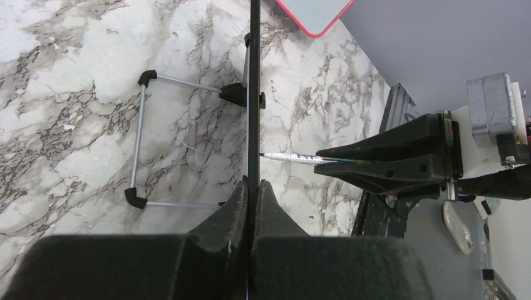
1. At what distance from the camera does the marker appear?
~29.3 cm.
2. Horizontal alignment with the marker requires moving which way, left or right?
Right.
